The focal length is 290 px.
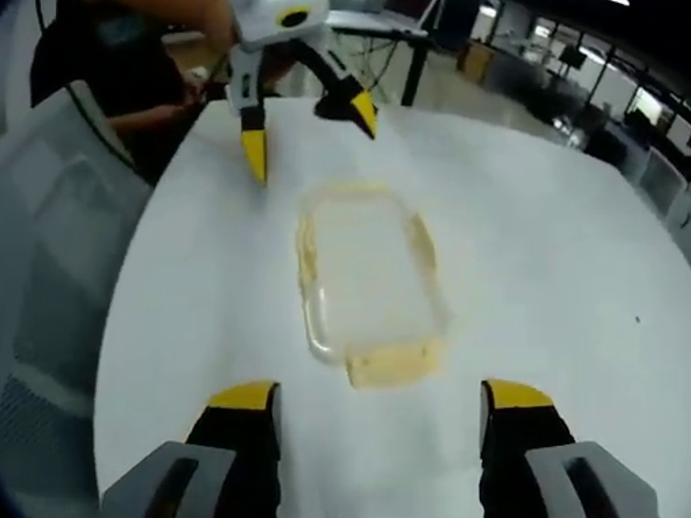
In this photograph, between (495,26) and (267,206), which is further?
(495,26)

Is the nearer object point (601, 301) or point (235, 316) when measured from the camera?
point (235, 316)

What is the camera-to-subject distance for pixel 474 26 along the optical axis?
10.937 feet

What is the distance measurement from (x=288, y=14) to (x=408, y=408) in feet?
0.990

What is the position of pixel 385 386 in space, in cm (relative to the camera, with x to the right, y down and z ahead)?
(2.5, 8.7, 18.2)

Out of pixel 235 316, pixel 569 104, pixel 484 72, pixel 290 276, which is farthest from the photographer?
pixel 484 72

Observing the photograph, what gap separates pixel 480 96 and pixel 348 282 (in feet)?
13.850

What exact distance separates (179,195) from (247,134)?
0.112 meters

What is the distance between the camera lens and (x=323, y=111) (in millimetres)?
406

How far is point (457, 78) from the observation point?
3.650 metres

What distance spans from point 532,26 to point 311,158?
17.320 ft

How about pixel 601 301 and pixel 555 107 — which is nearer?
pixel 601 301

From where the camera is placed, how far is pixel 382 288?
231 mm

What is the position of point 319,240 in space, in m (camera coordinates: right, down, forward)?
(-0.023, -0.016, 0.256)

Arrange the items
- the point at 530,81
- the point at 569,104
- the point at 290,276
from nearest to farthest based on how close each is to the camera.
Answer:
the point at 290,276, the point at 569,104, the point at 530,81

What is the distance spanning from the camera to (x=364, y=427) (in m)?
0.163

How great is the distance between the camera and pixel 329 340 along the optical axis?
0.198 meters

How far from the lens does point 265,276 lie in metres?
0.226

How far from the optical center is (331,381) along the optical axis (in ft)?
0.594

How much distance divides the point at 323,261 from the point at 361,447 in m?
0.149

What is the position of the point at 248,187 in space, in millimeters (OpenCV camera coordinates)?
(-105, -75, 290)

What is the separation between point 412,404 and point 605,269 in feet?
1.171

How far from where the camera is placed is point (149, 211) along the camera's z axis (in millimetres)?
251
